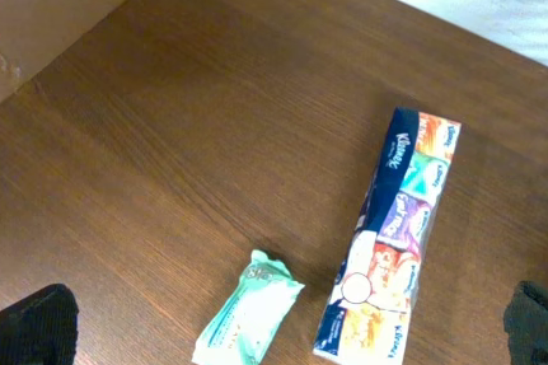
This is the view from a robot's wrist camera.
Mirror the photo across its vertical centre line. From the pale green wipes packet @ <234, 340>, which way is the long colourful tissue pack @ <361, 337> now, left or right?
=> Left
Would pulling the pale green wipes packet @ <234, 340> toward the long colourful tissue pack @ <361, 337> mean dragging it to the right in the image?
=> Yes
